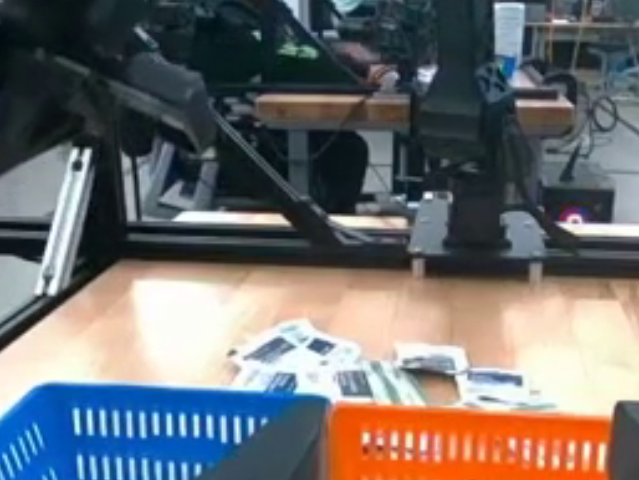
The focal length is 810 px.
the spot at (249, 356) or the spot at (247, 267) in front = The spot at (249, 356).
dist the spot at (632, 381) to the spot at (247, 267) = 15 in.
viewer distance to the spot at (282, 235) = 31 in.
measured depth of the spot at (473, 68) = 27 in.
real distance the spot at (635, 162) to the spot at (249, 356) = 133 in.
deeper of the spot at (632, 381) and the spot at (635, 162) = The spot at (635, 162).
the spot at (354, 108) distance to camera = 66 in.
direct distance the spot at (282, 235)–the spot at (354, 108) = 36 in.
